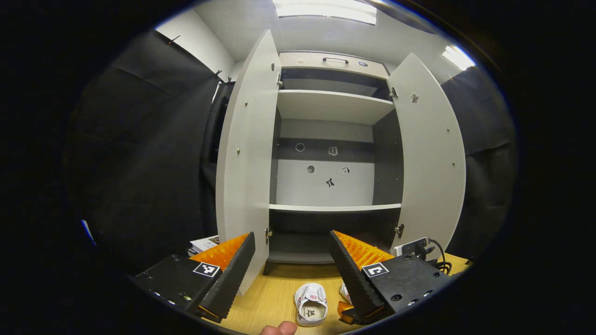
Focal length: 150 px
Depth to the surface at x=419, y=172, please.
The depth is 0.363 m.
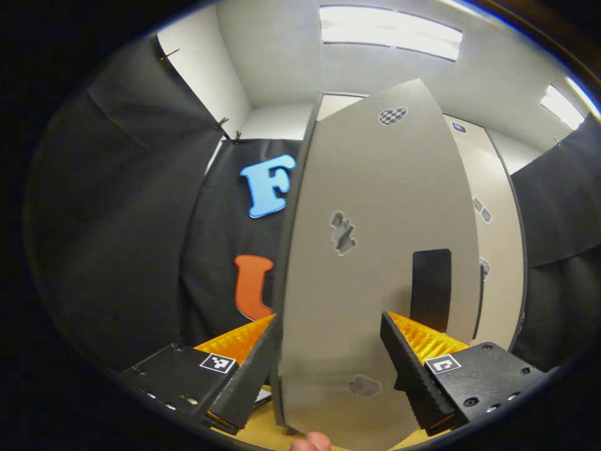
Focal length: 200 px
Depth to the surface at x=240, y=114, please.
The depth is 1.693 m.
